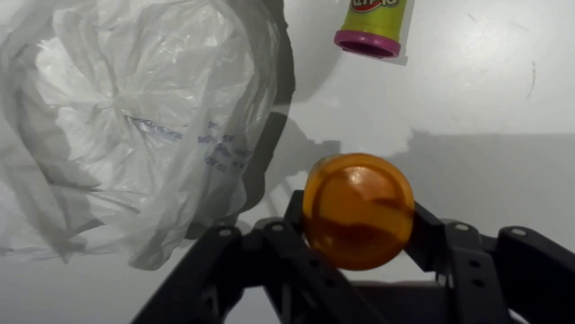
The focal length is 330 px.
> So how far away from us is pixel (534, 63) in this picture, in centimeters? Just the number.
26.3
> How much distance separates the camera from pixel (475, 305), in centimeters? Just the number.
7.8
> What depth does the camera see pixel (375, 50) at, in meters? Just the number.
0.265
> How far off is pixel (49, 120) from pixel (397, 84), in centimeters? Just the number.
34.0
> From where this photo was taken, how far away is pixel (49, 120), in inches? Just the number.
13.1
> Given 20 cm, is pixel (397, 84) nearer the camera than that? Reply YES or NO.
NO.
